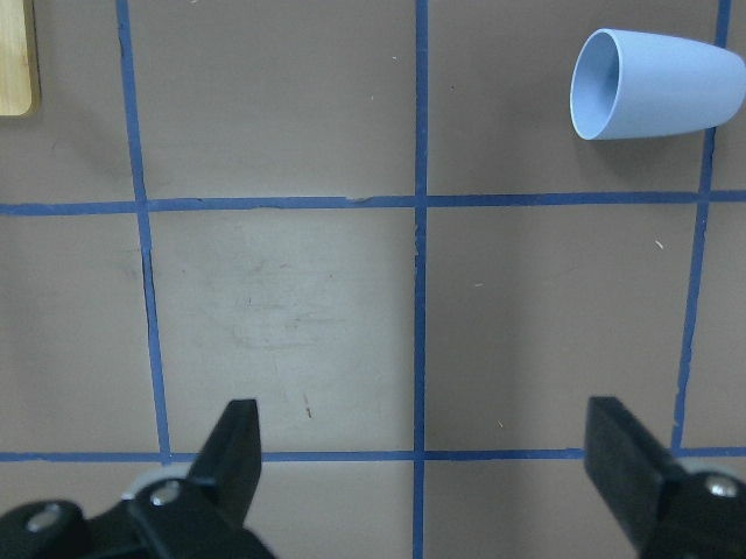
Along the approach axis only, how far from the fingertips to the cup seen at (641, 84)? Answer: 249 millimetres
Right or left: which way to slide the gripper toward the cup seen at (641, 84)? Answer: right
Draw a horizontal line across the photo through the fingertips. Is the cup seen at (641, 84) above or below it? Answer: above
